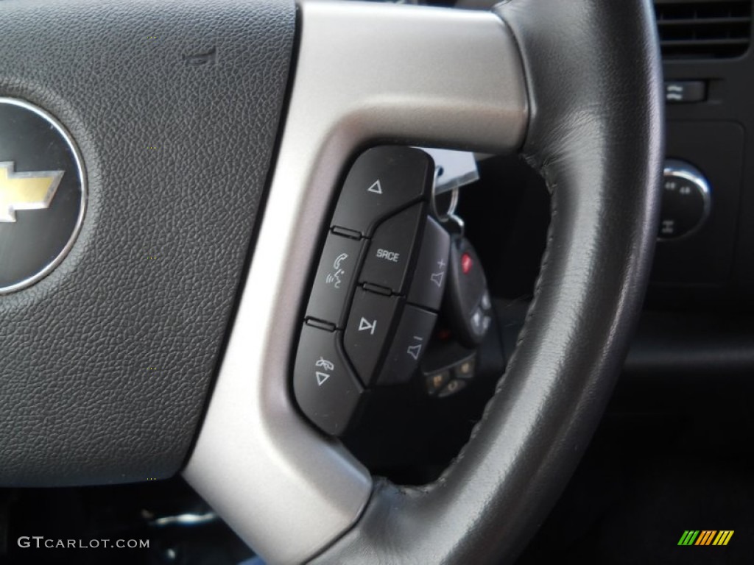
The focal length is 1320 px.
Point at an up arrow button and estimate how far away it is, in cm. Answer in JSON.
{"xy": [381, 187], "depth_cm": 41.0}
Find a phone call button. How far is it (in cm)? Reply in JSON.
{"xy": [334, 279], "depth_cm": 40.9}
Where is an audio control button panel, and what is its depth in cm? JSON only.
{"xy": [372, 286], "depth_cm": 40.9}
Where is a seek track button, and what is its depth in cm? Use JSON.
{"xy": [369, 332], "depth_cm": 41.1}
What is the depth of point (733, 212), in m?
0.567
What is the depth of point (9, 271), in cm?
40.1
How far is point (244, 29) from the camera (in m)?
0.412
